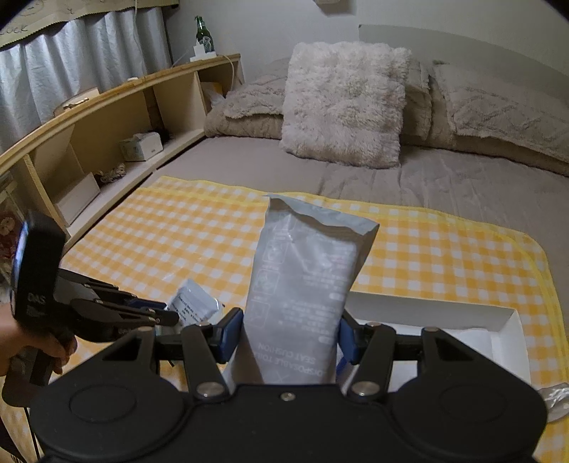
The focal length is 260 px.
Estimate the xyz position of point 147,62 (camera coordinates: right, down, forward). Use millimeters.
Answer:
(-660, -856, 863)

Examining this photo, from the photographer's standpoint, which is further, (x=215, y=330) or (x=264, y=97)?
(x=264, y=97)

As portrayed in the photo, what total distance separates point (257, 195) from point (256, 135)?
1.288 ft

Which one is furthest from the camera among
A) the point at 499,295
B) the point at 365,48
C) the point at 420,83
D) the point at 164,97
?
the point at 164,97

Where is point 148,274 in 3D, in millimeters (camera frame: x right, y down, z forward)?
(-258, 48, 431)

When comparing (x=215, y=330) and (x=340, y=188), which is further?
(x=340, y=188)

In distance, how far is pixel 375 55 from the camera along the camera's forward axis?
0.54 metres

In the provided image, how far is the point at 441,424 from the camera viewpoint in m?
0.04

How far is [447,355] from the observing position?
73 millimetres

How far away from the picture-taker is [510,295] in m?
0.30

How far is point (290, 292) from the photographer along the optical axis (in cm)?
11.5

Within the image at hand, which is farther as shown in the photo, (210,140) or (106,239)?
(210,140)

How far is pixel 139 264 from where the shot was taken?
0.45 m

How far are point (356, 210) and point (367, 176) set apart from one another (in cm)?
14.9

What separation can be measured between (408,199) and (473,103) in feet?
1.56

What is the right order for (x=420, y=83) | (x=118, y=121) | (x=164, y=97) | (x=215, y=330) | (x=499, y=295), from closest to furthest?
(x=215, y=330) → (x=499, y=295) → (x=420, y=83) → (x=118, y=121) → (x=164, y=97)

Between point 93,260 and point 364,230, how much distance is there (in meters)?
0.57

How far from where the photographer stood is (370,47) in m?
0.55

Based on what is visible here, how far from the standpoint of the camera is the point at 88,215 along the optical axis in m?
0.56

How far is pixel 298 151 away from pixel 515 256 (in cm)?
61.0

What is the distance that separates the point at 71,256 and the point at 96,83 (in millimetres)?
747

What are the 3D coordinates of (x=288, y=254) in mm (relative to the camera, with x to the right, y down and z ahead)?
(-1, 3, 118)

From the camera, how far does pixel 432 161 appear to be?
645 mm
